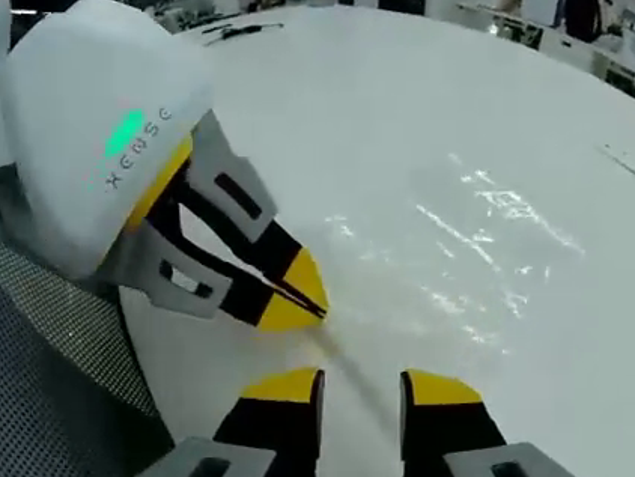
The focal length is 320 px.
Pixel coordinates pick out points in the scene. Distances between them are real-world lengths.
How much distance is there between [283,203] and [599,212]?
1.051 feet

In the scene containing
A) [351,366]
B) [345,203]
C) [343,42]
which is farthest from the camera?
[343,42]

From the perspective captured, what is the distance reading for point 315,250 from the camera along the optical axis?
235 mm

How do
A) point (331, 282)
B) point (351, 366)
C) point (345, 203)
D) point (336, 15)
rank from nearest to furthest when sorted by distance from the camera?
point (351, 366), point (331, 282), point (345, 203), point (336, 15)

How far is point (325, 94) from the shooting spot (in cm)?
43.4

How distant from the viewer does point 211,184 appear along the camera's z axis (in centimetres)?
13.0

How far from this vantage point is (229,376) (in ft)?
0.570

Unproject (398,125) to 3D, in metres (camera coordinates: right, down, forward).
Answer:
(0.095, -0.136, 0.356)

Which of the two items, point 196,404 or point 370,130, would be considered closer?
point 196,404

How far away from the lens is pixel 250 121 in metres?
0.391

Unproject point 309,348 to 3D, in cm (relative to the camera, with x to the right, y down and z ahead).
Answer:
(-0.6, 6.6, 18.4)

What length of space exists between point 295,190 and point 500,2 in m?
2.362

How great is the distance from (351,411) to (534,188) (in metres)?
0.270

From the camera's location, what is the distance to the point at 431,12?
177.9cm

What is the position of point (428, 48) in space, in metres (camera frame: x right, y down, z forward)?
(0.254, -0.454, 0.629)

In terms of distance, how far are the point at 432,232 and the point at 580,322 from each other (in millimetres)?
138

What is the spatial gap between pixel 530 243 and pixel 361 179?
0.529 feet

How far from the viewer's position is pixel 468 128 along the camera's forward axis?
34.7cm

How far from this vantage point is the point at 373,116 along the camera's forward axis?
1.232 feet

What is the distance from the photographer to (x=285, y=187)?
28.9 centimetres

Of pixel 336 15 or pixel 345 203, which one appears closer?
pixel 345 203

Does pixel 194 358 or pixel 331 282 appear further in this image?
pixel 331 282

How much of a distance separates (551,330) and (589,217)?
15.3cm
